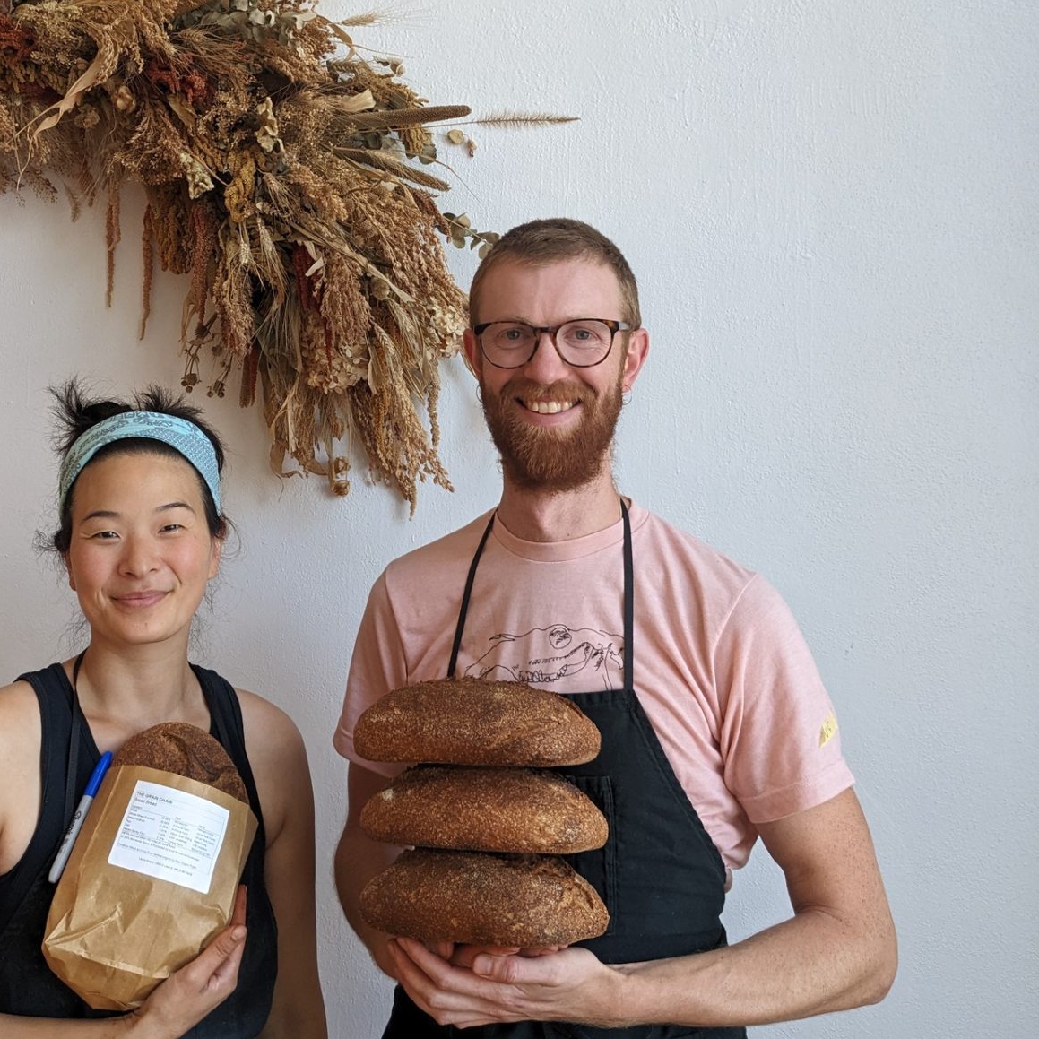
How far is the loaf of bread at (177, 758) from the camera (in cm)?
155.6
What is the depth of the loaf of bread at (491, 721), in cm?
141.0
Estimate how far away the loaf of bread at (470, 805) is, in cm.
137.4
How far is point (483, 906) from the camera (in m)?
1.354
